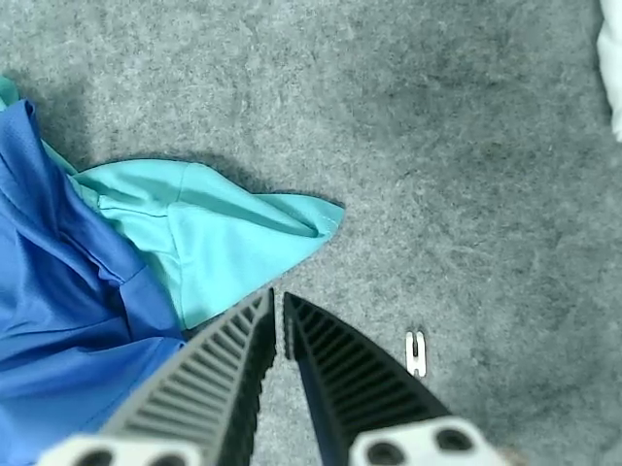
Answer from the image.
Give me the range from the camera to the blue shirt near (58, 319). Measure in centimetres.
20.5 cm
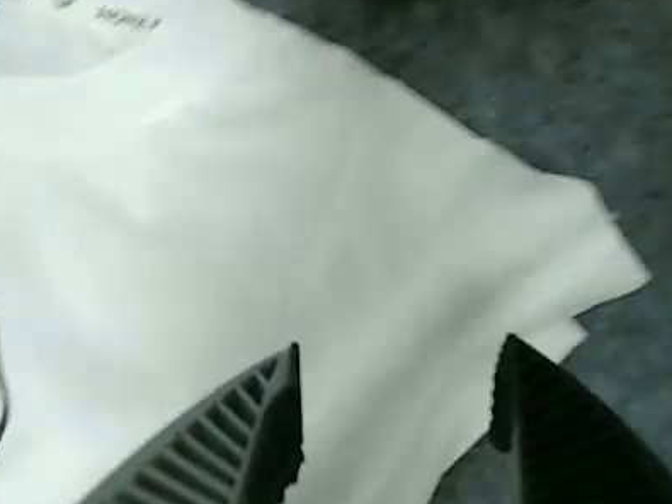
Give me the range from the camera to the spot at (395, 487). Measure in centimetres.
20.1 cm
